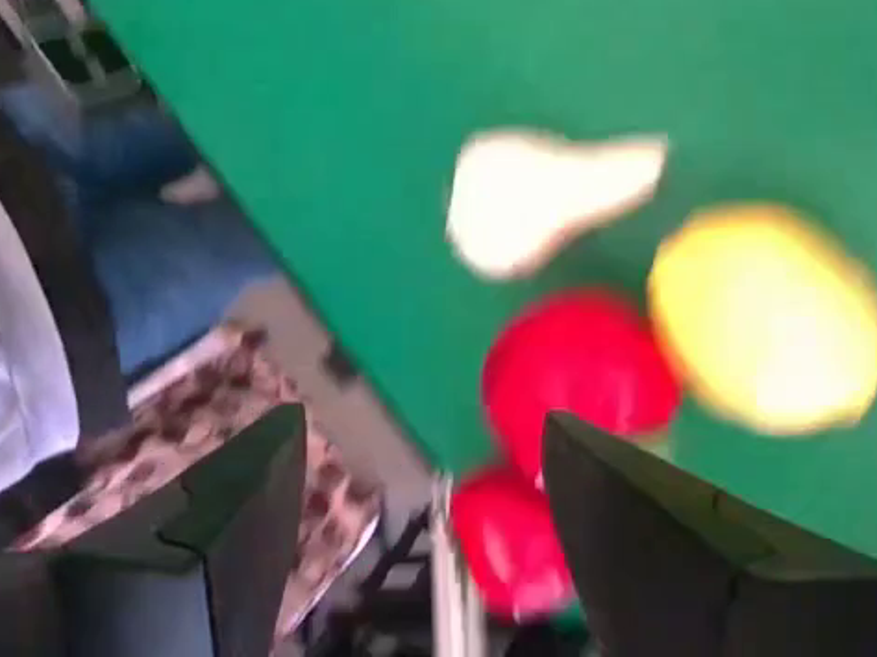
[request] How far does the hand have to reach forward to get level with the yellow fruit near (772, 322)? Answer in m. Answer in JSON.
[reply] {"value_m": 0.057}
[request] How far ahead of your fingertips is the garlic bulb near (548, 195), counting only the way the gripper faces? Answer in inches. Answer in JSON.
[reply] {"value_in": 4.1}
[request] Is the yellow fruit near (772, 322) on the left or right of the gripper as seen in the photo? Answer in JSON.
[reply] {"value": "right"}
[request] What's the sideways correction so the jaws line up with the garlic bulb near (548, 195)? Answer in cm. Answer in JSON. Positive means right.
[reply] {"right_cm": 4.7}
